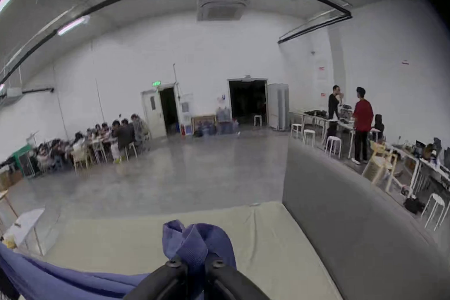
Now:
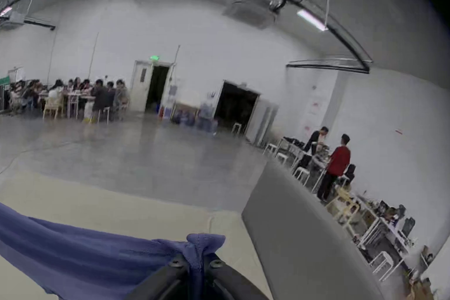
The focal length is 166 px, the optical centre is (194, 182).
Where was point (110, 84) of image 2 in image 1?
[125, 121]
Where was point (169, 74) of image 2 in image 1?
[176, 93]
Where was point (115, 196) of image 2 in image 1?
[162, 218]
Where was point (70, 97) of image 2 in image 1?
[94, 144]
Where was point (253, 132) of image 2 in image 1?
[275, 118]
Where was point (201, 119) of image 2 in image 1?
[221, 124]
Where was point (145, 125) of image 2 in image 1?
[172, 147]
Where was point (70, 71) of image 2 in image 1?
[85, 122]
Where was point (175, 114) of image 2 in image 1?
[195, 128]
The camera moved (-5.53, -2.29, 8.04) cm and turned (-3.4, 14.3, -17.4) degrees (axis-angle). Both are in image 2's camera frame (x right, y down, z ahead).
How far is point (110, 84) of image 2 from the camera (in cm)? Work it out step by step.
In image 1: (125, 121)
Lens distortion: too large to triangulate
Depth ~ 395.8 cm
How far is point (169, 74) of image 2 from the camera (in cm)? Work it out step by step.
In image 1: (176, 93)
Lens distortion: too large to triangulate
Depth ~ 540.2 cm
